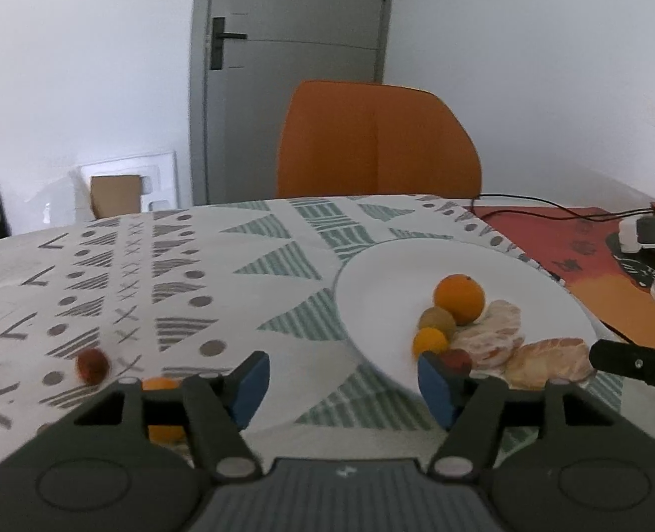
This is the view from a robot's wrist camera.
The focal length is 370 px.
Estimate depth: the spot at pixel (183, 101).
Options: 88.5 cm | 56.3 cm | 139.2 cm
139.2 cm
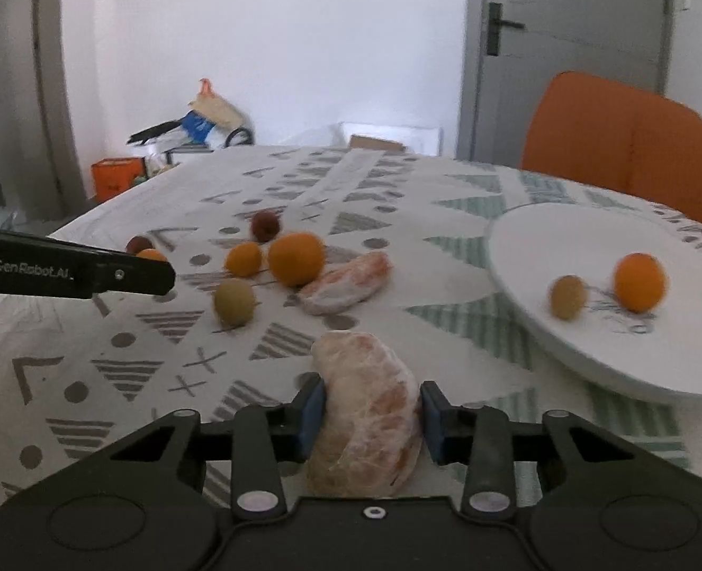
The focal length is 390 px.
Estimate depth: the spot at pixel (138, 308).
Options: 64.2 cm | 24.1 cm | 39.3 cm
24.1 cm
